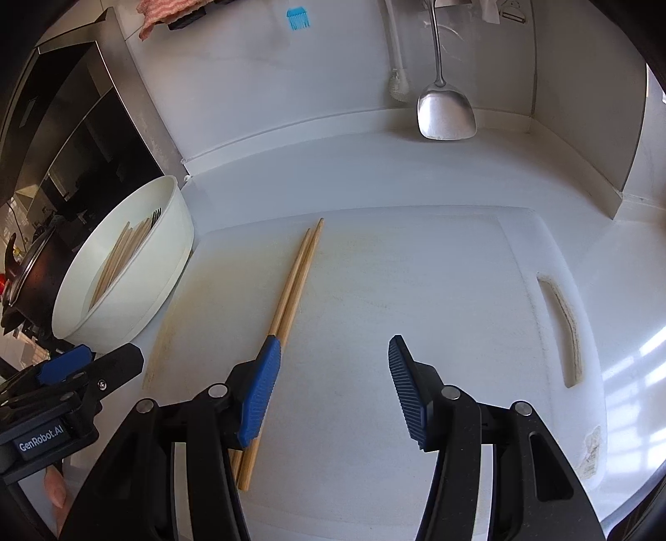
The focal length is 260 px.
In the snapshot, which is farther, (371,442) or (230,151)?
(230,151)

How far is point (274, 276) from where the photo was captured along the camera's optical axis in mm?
218

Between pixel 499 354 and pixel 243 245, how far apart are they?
0.251m

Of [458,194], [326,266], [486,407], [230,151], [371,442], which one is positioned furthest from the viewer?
[230,151]

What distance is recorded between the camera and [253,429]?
0.072 m

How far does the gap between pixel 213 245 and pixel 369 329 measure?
20.6 centimetres

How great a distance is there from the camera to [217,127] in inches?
15.73

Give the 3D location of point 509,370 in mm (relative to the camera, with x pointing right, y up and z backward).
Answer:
(114, -56, -131)

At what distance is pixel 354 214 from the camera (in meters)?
0.246

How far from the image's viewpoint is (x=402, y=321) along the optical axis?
170 mm

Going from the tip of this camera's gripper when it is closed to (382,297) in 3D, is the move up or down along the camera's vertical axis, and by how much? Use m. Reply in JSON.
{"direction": "up", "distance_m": 0.026}

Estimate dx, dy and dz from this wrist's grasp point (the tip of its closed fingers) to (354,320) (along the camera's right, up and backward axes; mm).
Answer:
(13, 11, -49)

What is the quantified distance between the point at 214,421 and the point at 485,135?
19.65 inches

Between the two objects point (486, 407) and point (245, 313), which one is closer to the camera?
point (486, 407)

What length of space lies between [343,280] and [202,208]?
0.291 m

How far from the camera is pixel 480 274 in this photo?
17.7cm

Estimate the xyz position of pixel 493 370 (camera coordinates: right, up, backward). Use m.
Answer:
(0.101, -0.056, -0.135)

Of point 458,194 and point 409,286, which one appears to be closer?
point 409,286

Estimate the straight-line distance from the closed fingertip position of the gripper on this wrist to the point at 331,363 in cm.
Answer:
3.8

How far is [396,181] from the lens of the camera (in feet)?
0.920

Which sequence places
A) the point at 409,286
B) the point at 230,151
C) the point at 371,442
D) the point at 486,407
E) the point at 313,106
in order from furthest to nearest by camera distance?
the point at 230,151
the point at 313,106
the point at 409,286
the point at 371,442
the point at 486,407

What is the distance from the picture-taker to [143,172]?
1.245ft

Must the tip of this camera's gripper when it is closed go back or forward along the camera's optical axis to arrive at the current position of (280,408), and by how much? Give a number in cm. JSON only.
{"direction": "forward", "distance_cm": 2.2}

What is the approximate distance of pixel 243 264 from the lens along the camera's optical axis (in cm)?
23.8

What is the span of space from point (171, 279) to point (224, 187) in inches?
8.08

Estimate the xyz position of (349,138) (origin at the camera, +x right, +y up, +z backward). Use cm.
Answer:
(2.5, 24.9, -38.8)

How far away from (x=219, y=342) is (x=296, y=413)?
0.292 feet
